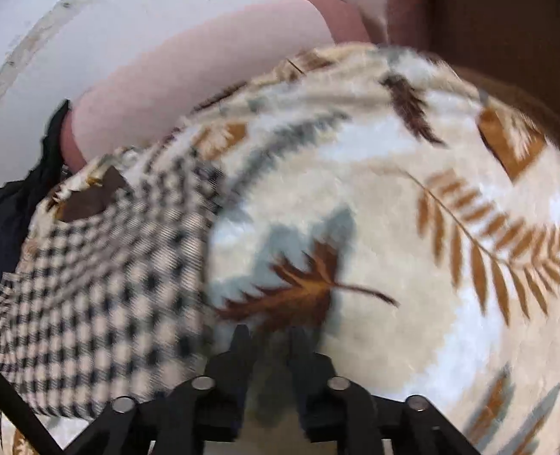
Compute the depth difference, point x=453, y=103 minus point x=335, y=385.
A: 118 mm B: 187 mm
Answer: B
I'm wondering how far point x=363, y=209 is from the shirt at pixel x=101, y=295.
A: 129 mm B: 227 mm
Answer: B
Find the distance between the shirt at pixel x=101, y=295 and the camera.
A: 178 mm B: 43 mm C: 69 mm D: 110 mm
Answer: A
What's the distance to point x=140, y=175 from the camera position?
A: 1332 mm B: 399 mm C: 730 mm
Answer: B
